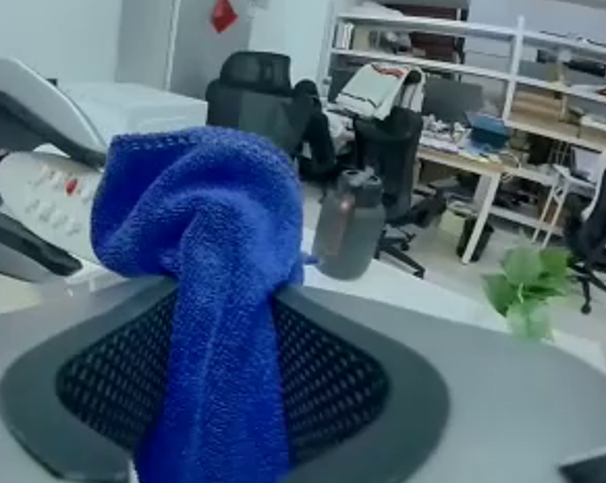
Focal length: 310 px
Taking depth into account, the point at column 364, row 110 and the point at column 92, row 9 are 1.5 meters apart.
The distance separating the point at column 156, row 73 and the point at column 223, row 121 is roughly 0.4 meters.
The estimated depth of the point at column 92, row 9 from the camera is 1.0 meters.
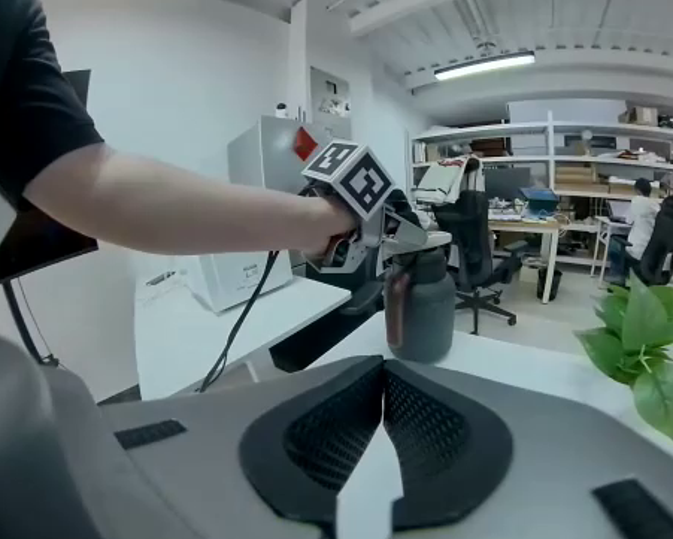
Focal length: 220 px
Taking depth into account, the point at column 499, row 365 and the point at column 275, row 309 are 0.6 meters apart.
The distance separating the point at column 539, row 253 and the point at column 376, row 87 is roughly 2.9 meters.
The estimated depth of the point at column 275, row 309 from the camera is 0.7 meters.
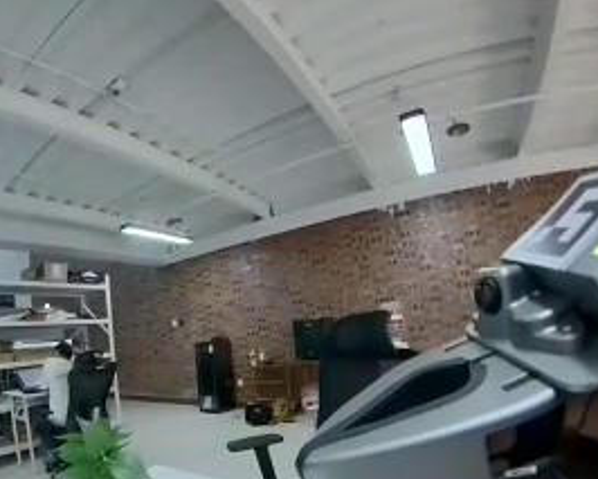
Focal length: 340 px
Taking depth into account, the point at column 106, row 230 and the point at column 300, row 313 are 3.0 meters apart.
The distance separating the point at column 1, row 365 and the point at column 324, row 190 is roughly 4.3 meters.
The estimated depth of the point at column 106, row 230 from the camera is 4.4 meters.
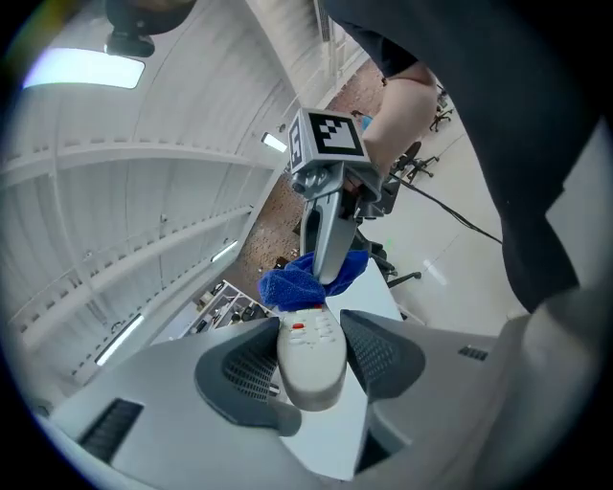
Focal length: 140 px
Taking depth into account, the point at column 215, row 204 and the point at column 256, row 230 are 2.1 meters apart.
The distance separating the point at column 292, row 237 and the point at column 183, row 174 is roughly 3.5 meters.
The estimated depth of the point at column 256, row 230 from the camera is 4.8 meters.
